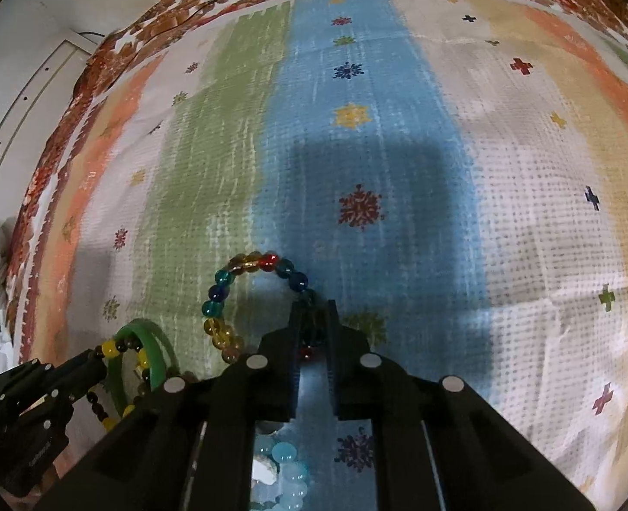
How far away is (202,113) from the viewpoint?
0.633 ft

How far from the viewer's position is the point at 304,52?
18.4cm

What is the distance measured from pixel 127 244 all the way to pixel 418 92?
0.237m

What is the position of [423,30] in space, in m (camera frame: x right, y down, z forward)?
(0.099, -0.202, 0.161)

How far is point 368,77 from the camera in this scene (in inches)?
6.02

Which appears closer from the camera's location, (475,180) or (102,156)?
(475,180)

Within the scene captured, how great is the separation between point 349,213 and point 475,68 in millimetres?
154

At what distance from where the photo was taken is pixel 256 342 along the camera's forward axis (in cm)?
12.3

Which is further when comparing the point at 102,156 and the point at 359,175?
the point at 102,156

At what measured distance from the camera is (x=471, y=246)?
0.346 ft

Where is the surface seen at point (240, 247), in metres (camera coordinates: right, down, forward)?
(-0.040, -0.004, 0.140)

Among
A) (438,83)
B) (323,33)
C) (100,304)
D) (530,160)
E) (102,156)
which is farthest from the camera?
(102,156)

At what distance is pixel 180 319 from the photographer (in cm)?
13.9

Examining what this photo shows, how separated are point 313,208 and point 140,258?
0.432ft

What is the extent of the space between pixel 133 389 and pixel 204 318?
88 mm

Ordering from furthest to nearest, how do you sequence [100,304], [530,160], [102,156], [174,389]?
[102,156] → [100,304] → [530,160] → [174,389]

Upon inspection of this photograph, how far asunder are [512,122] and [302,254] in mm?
149

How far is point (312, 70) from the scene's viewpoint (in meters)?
0.172

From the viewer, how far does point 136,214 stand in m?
0.179

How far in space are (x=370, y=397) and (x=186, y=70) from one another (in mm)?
362

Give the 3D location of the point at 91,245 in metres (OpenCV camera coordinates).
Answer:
(-0.216, -0.008, 0.191)

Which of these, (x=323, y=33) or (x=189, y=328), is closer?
(x=189, y=328)

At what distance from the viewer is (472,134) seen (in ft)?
0.387
